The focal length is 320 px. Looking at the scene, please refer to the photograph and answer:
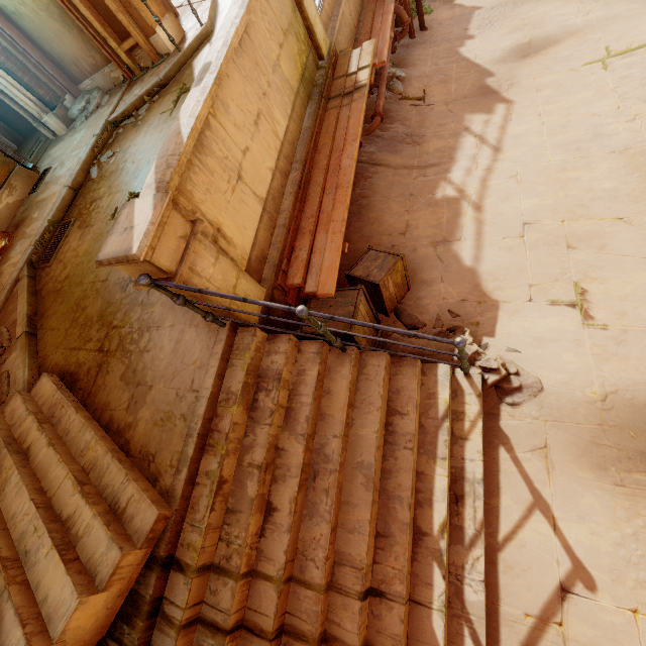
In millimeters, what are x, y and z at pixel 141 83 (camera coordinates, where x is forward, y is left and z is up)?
(7520, 4218, 5581)

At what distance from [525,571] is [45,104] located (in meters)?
12.9

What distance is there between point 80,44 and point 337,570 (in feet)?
37.9

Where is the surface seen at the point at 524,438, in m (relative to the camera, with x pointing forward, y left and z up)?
(3.22, -2.01, -1.15)

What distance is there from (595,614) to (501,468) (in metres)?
1.14

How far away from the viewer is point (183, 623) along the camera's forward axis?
8.11 ft

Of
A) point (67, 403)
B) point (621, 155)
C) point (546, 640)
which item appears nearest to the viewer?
point (546, 640)

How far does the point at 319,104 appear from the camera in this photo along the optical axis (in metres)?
5.06

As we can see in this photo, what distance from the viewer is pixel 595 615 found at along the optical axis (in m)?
2.54

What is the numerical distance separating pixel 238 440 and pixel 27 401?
294 cm

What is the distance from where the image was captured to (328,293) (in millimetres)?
3611

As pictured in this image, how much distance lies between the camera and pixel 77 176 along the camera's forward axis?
6.83 metres

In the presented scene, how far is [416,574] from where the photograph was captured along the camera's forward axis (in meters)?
2.84

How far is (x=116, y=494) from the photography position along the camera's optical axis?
113 inches

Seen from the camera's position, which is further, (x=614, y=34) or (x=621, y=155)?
(x=614, y=34)

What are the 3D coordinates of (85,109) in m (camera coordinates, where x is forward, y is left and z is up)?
(8.30, 6.11, 5.49)

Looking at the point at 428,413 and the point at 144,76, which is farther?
the point at 144,76

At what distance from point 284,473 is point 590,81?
8.38 m

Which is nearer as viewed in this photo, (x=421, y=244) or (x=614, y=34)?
(x=421, y=244)

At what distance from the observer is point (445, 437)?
3176 millimetres

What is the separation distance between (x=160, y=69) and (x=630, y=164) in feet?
30.2

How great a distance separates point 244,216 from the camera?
11.7 feet

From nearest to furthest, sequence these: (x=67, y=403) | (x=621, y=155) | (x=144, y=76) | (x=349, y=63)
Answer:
(x=67, y=403) → (x=621, y=155) → (x=349, y=63) → (x=144, y=76)
